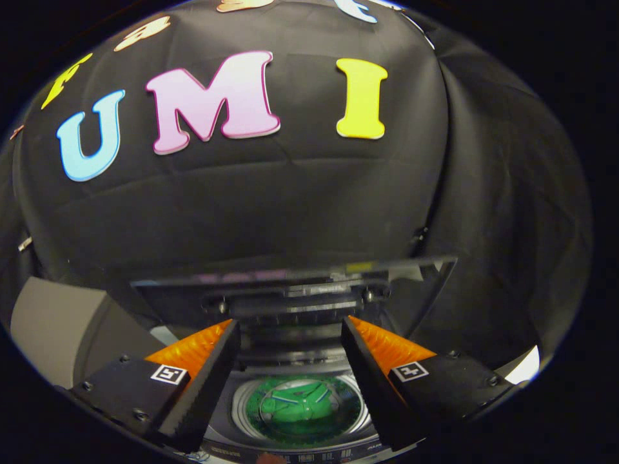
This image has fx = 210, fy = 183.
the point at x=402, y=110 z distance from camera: 50.2 centimeters
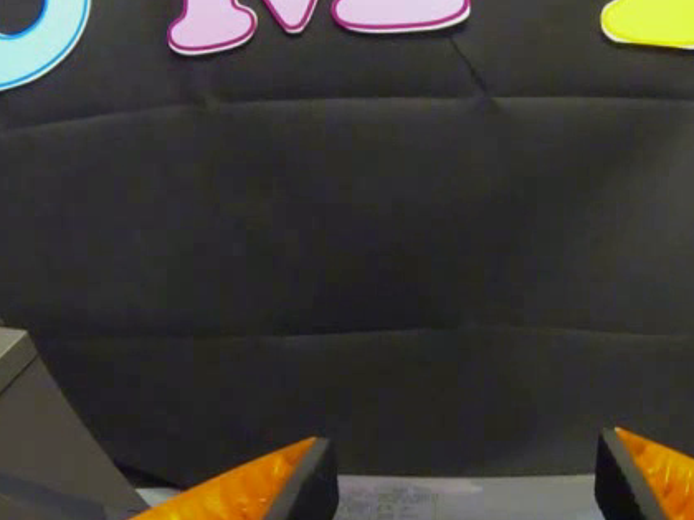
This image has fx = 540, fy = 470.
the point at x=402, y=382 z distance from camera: 76.1 centimeters
